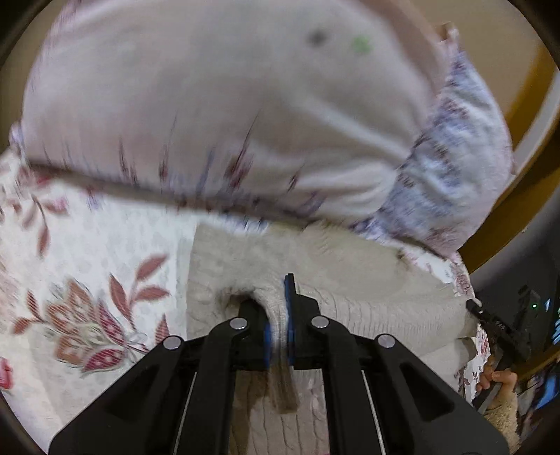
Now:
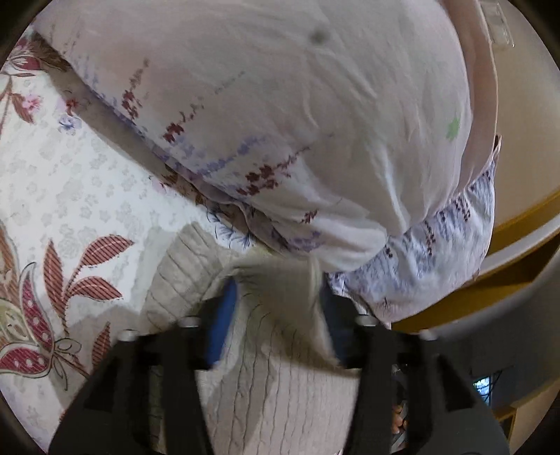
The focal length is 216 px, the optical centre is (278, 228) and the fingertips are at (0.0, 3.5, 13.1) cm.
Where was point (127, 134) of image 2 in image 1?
[139, 191]
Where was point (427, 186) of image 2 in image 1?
[386, 104]
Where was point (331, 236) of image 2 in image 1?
[326, 189]
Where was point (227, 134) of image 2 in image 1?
[195, 152]
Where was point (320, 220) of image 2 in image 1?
[304, 181]
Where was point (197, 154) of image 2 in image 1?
[187, 176]
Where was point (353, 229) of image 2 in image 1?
[343, 174]
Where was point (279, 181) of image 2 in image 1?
[248, 166]
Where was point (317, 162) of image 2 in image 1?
[266, 135]
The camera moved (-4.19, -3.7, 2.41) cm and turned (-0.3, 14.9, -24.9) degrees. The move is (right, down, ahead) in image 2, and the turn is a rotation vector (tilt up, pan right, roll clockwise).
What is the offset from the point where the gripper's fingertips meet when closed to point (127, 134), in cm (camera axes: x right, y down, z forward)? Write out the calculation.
In image 1: (139, 191)
Lens distortion: too large to triangulate
Depth by eye ~ 12.1 cm
Right of the camera ~ -11.3 cm
Down from the camera ~ -7.1 cm
From the fingertips = (right, down, depth) - fingertips = (-11.3, -7.1, 12.1) - (0.0, 3.5, 13.1) = (-11.3, -10.6, -1.0) cm
Between the fingers? no
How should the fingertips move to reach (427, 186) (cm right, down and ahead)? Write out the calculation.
In image 1: (386, 104)
Lens distortion: large, but it has little effect on this depth
Corrected for the turn = (386, 104) rotated by (0.3, -14.9, 24.9) degrees = (361, 156)
Parallax in x = 361 - 427 = -66 px
Pixels from centre = 361 - 278 = 83 px
Depth = (focal length * move right - pixels from centre * move ahead) / parallax = (216 * (-4.19) - 83 * 2.41) / (-66) = (-905.04 - 200.03) / (-66) = -1105.07 / (-66) = 16.7 cm
Right of the camera ~ 14.3 cm
Down from the camera ~ -4.0 cm
From the fingertips = (right, down, depth) - fingertips = (14.3, -4.0, 16.7) - (0.0, 3.5, 13.1) = (14.3, -7.5, 3.6) cm
Between the fingers? no
